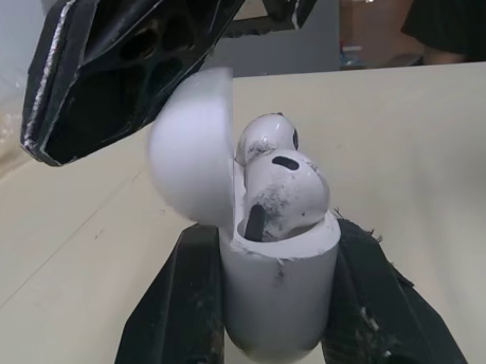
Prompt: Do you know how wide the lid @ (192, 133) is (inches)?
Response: 0.6 in

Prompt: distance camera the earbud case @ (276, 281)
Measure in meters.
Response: 0.065 m

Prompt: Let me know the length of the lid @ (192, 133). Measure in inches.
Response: 1.0 in

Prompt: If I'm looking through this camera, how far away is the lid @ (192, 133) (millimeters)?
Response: 68 mm

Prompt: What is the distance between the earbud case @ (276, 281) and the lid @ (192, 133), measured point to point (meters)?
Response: 0.027 m

